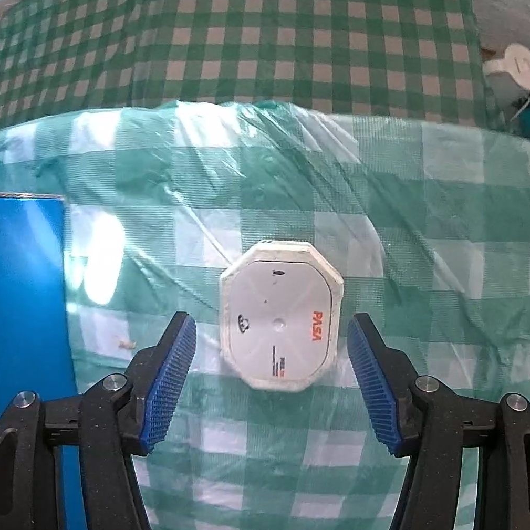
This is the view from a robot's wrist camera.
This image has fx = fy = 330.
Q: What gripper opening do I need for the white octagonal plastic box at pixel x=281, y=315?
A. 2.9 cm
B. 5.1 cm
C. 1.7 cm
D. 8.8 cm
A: B. 5.1 cm
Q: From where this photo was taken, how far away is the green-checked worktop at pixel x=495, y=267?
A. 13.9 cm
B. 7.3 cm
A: A. 13.9 cm
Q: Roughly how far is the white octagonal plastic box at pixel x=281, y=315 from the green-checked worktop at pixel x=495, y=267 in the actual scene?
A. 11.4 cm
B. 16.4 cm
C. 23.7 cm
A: A. 11.4 cm
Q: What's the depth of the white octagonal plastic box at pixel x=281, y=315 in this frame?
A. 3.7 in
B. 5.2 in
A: B. 5.2 in
